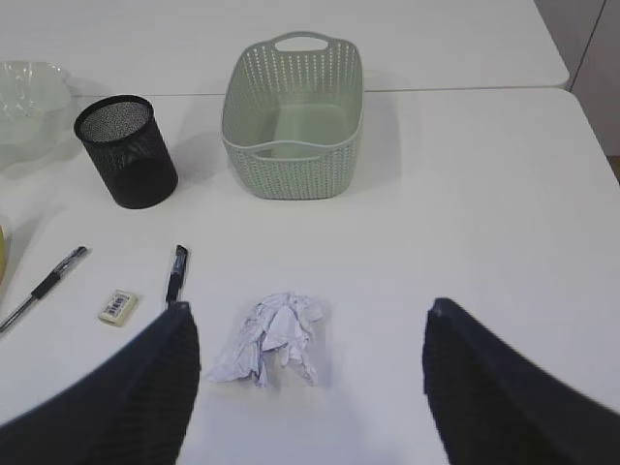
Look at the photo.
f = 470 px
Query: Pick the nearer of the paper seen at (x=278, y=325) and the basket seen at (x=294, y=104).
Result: The paper is closer.
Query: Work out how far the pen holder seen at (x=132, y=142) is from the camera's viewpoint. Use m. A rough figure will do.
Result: The depth is 0.49 m.
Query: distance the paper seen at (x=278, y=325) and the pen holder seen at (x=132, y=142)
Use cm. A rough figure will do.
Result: Close to 25 cm.
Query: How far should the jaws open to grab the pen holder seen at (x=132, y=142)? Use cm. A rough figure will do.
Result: About 8 cm across.
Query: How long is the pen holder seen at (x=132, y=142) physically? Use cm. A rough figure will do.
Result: I'd guess 13 cm.
